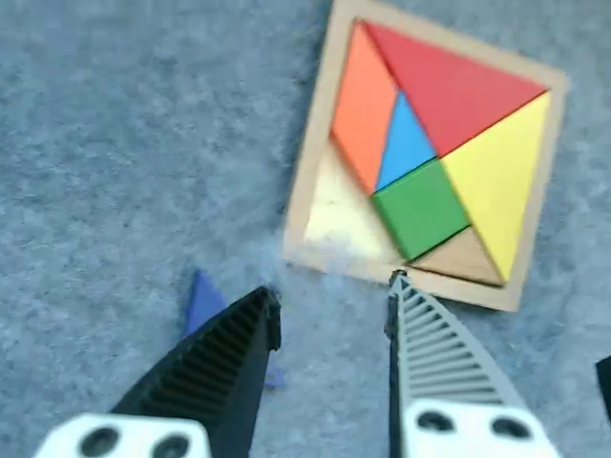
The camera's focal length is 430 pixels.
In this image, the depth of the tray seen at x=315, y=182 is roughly 186 millimeters.
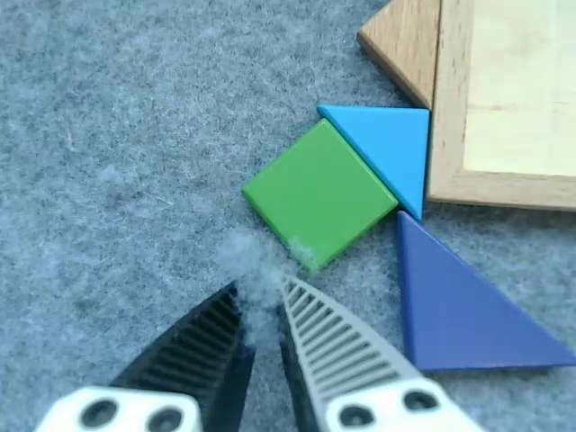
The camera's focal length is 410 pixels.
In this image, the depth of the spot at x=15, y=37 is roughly 144 millimeters.
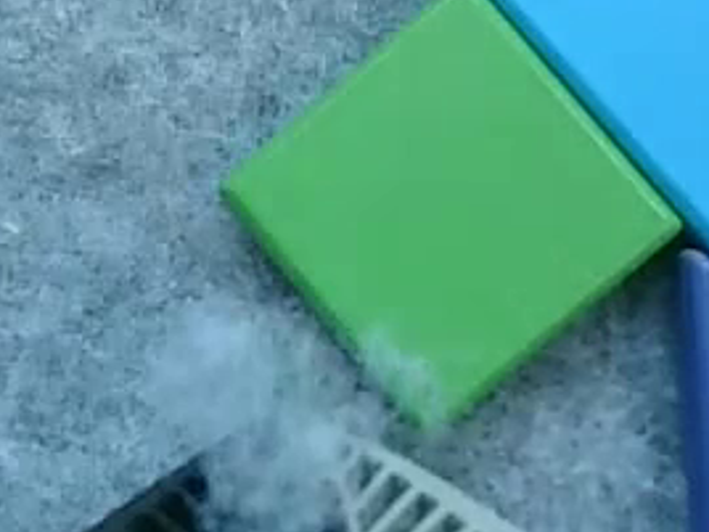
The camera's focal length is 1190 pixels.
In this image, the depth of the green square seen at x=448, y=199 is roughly 121 millimeters.
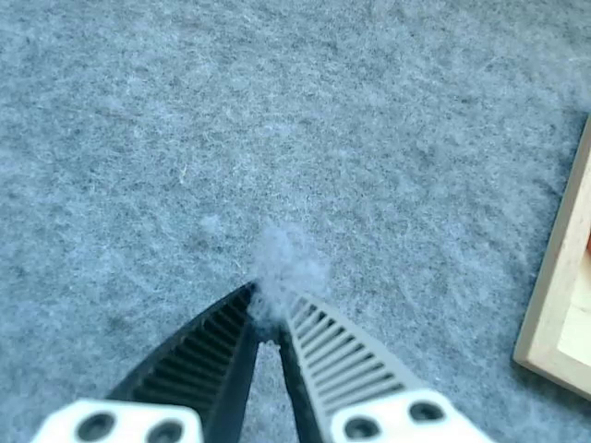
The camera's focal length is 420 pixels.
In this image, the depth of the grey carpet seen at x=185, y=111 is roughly 158 millimeters.
